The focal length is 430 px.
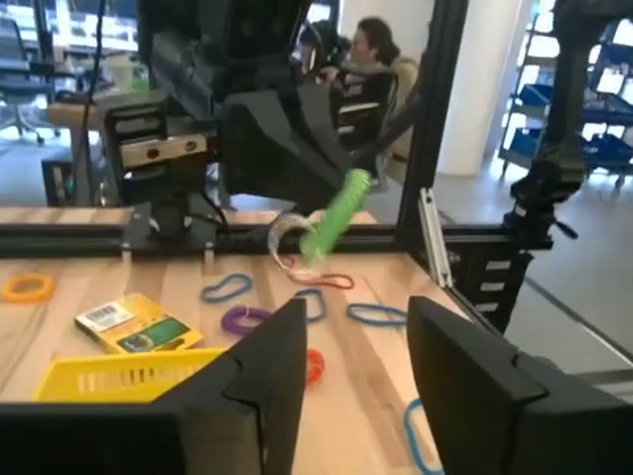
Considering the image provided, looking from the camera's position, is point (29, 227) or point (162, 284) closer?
point (162, 284)

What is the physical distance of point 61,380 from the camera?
11.95 inches

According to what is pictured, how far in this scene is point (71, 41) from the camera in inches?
132.60

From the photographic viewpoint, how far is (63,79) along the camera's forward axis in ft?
11.390

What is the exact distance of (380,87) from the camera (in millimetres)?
277

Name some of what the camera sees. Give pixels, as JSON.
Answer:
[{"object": "green band", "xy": [336, 218]}]

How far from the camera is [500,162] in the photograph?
4623 mm

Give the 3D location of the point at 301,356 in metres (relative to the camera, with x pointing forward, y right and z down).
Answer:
(0.088, -0.003, 0.025)

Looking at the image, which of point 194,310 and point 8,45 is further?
point 8,45

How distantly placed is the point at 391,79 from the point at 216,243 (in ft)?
1.302

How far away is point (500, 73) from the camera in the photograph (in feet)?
12.390

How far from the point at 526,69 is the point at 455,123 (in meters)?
0.968

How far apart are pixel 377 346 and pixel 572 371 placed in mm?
1767

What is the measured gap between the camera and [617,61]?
13.943ft

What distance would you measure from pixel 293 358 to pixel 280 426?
0.013 meters

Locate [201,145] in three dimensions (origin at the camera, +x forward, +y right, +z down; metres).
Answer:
(0.230, -0.062, -0.049)

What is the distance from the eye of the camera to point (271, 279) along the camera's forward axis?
0.564 m

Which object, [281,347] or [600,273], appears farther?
[600,273]
